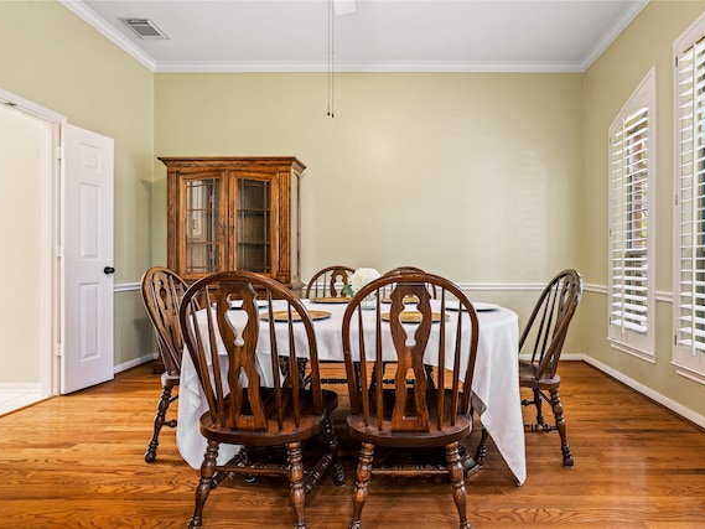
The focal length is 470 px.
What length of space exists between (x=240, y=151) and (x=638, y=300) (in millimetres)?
3672

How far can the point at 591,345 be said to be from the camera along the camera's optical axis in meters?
4.32

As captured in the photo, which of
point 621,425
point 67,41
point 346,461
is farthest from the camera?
point 67,41

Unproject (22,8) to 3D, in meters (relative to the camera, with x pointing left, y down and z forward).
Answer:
(2.13, -1.66, 3.08)

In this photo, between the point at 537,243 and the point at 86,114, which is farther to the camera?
the point at 537,243

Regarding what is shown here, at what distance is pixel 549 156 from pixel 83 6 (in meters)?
4.13

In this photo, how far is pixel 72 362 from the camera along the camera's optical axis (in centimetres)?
349

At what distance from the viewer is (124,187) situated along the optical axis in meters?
4.27

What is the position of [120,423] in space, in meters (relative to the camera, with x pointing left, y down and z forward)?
(1.39, 0.95, 2.83)

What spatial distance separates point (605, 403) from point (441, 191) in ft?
7.59

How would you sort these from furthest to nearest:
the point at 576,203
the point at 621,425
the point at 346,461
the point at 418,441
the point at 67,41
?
the point at 576,203 → the point at 67,41 → the point at 621,425 → the point at 346,461 → the point at 418,441

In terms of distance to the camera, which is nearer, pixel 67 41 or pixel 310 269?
pixel 67 41

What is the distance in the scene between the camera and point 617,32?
373cm

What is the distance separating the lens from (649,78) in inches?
128

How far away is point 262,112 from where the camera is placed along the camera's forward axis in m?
4.60

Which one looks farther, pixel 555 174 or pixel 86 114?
pixel 555 174

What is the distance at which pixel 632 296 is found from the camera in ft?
11.3

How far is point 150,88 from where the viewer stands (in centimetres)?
462

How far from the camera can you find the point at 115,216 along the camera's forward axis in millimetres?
4140

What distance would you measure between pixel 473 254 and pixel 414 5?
7.30ft

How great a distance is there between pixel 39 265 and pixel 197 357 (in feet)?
8.53

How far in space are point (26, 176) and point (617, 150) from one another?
4.64 meters

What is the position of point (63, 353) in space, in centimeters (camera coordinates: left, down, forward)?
(209, 65, 344)
